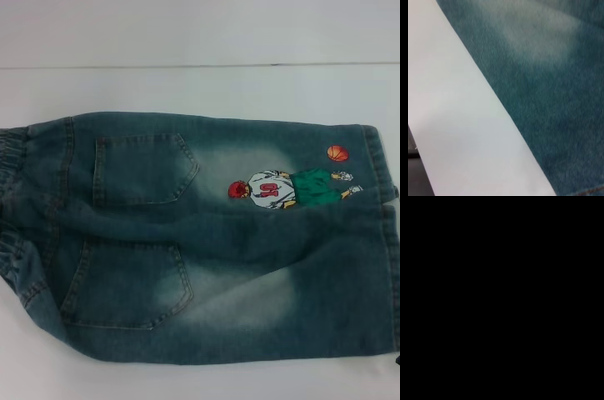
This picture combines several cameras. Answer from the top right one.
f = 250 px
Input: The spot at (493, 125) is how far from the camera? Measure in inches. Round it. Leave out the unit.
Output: 9
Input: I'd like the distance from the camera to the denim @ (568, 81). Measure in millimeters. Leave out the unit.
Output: 201
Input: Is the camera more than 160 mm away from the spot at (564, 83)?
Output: Yes.
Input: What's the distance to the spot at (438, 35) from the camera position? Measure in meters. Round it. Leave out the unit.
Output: 0.28
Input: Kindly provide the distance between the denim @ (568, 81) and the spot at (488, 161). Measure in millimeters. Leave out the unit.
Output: 101
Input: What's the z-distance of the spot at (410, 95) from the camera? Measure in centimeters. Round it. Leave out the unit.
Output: 29
